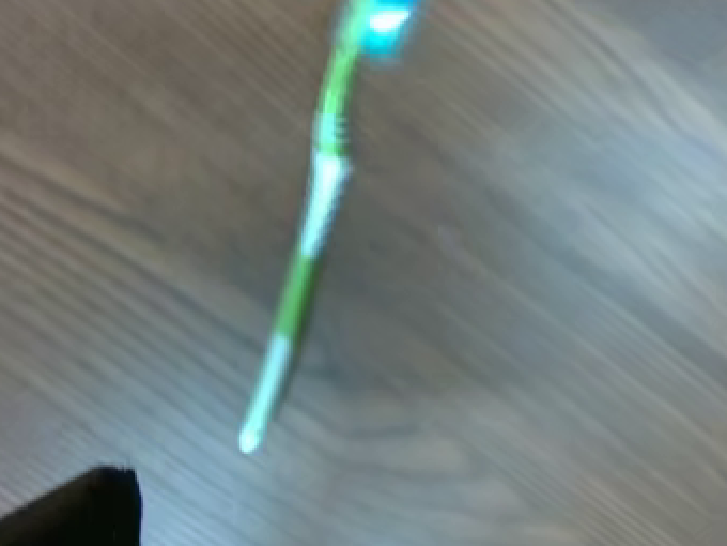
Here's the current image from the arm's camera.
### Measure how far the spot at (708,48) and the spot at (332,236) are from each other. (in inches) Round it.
6 in

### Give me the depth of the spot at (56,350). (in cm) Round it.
29 cm

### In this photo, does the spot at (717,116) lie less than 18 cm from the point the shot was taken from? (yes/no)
no

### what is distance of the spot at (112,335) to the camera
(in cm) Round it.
29 cm

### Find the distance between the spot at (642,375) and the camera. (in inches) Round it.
10 in

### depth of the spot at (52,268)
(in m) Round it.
0.29 m

